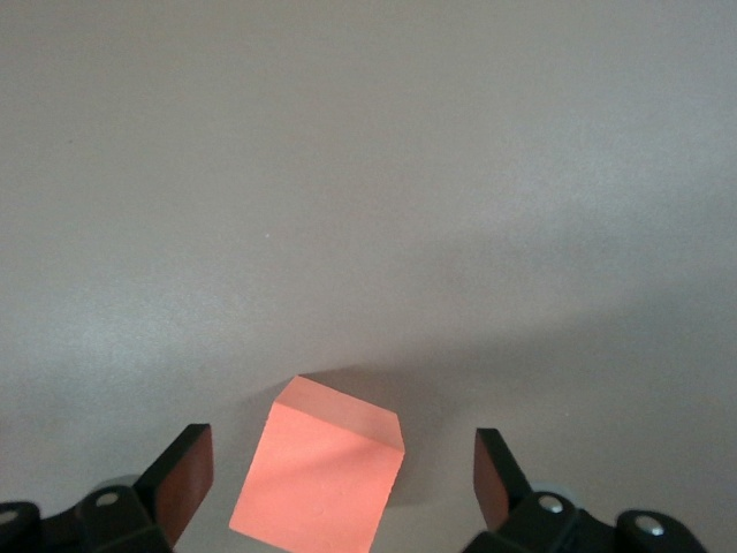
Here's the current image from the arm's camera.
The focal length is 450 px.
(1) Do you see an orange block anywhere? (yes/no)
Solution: yes
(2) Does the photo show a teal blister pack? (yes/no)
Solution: no
